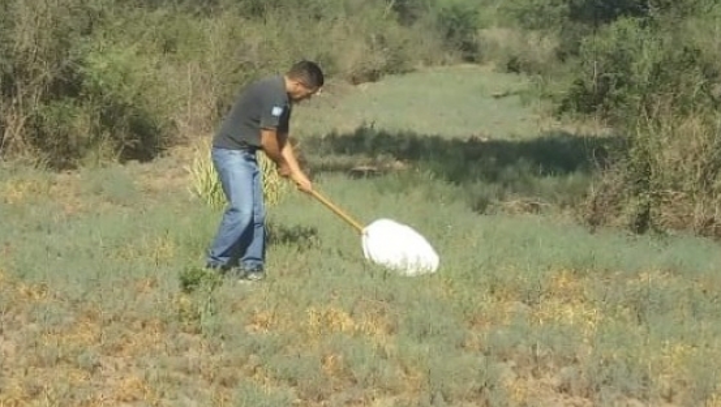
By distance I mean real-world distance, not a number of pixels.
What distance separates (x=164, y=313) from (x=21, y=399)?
136cm

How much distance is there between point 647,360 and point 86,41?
9.76 meters

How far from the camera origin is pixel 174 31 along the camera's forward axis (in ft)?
55.5

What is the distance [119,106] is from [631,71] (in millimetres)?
6875

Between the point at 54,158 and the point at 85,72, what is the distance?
123 centimetres

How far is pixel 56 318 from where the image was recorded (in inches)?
237

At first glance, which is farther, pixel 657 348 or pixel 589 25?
pixel 589 25

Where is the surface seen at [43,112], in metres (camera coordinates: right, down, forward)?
(-4.15, -1.19, 12.78)

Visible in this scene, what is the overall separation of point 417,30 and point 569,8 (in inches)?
652

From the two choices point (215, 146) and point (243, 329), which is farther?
point (215, 146)

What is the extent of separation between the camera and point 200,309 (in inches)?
244

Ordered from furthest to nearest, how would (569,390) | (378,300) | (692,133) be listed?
(692,133) → (378,300) → (569,390)

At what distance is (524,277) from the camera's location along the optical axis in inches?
288

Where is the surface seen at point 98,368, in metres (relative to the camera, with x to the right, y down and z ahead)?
(-1.47, 0.92, 5.42)

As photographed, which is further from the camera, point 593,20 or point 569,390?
point 593,20

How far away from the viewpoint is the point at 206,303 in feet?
20.7

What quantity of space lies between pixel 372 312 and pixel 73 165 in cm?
770

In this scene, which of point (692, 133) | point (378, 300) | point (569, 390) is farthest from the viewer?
point (692, 133)

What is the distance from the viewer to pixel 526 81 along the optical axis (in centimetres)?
3400

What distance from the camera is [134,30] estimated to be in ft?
48.9

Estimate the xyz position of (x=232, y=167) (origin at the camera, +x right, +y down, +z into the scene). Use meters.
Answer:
(-0.92, -0.26, 7.06)

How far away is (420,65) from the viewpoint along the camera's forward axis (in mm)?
43139

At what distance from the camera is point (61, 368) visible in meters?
5.35
